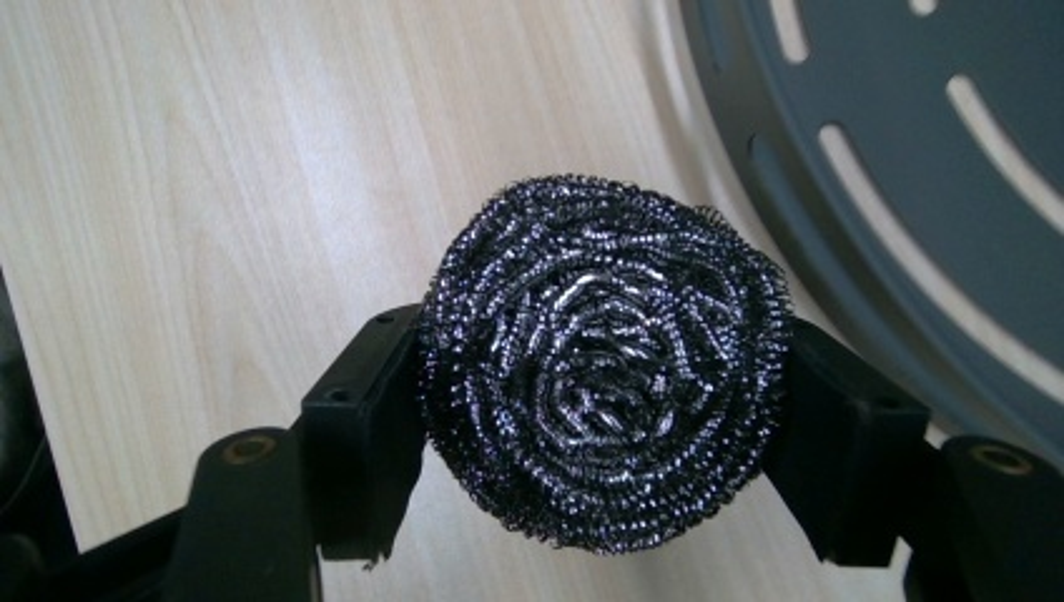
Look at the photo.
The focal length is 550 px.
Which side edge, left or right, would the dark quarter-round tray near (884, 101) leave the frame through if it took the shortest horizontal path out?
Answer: Right
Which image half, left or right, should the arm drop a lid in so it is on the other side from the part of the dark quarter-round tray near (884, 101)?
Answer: Left
